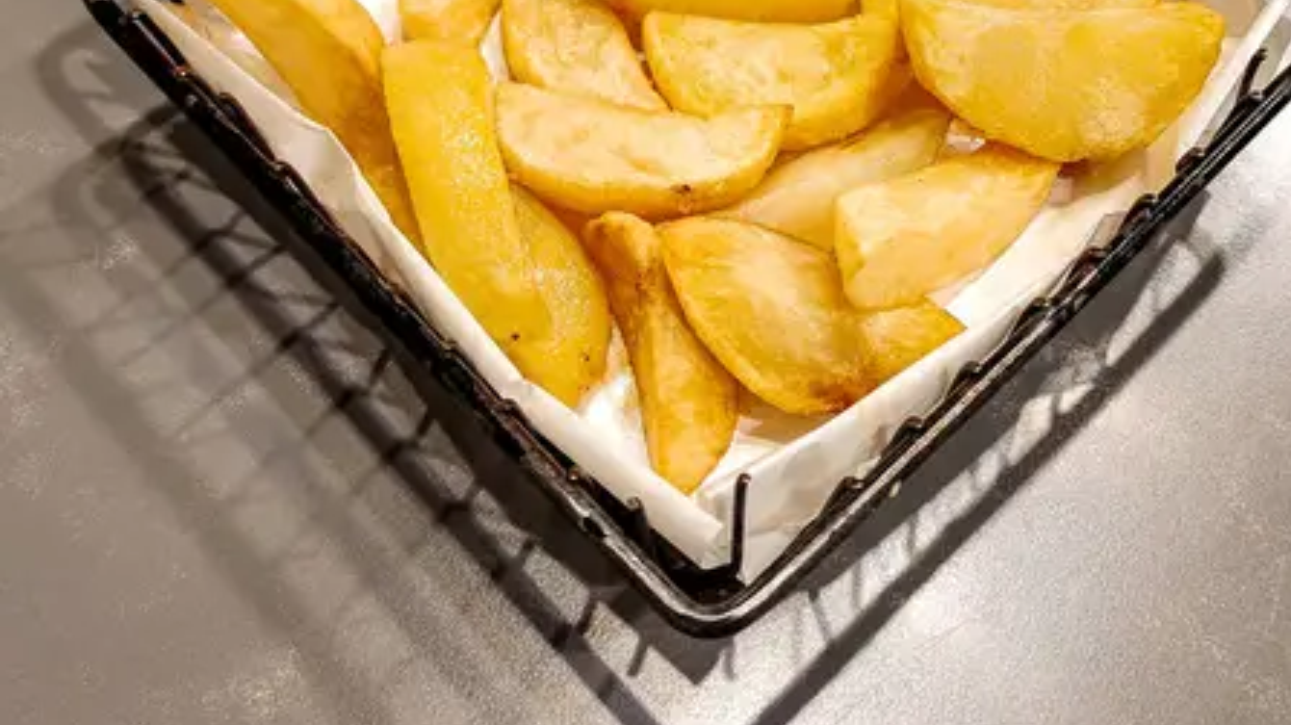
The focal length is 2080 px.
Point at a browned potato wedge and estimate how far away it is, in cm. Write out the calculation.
Pixel: (1064, 70)
Opposite edges: (911, 62), (1205, 79)
Apparent size = sqrt((1205 - 911)^2 + (79 - 62)^2) = 294 px
Actual size ≈ 4.6 cm
Distance from the camera = focal length * actual size / apparent size = 2080 * 4.6 / 294 = 32.5 cm
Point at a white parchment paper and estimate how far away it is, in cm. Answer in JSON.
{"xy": [610, 417], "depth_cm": 32.1}
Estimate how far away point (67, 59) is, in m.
0.39
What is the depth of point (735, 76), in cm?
33.5
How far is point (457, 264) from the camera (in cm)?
30.3
